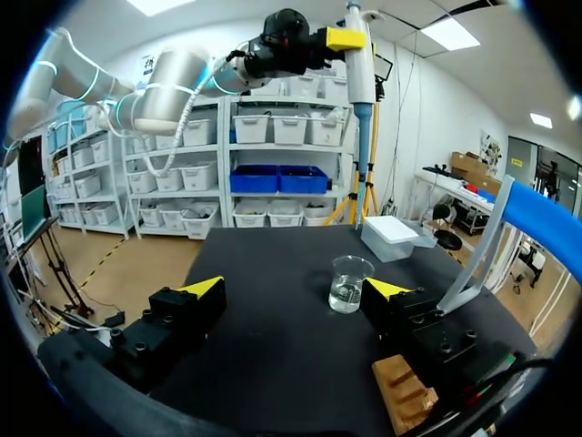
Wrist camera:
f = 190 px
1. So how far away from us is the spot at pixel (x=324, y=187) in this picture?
165.0 cm
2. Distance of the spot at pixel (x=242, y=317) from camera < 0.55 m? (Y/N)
Y
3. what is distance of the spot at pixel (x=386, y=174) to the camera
228.7 cm
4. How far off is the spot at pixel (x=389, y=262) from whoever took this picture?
41.3 cm
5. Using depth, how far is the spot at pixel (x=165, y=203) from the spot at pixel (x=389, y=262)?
217.0 cm
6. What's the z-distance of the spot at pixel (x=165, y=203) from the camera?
178.8 cm
